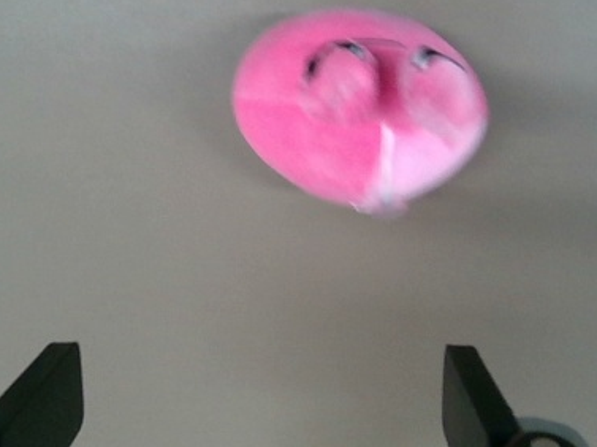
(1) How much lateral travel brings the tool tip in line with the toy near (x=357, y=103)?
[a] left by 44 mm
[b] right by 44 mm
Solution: b
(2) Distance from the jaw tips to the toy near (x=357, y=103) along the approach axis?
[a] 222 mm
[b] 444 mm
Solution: a
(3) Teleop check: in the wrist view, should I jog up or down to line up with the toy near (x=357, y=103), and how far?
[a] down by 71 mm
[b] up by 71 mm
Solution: b
